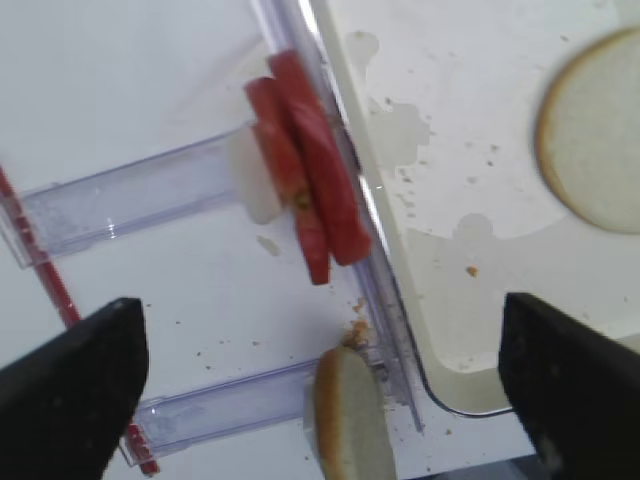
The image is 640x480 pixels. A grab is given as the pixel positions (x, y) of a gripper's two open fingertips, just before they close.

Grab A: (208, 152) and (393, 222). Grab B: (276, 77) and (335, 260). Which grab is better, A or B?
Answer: A

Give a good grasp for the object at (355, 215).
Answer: [[229, 201], [373, 143]]

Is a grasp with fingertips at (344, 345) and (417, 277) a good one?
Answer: No

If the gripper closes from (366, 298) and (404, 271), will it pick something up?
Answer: No

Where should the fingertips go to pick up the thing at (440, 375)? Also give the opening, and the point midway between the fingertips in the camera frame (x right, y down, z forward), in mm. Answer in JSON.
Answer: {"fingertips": [[397, 374], [445, 339]], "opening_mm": 34, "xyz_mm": [56, 78, 275]}

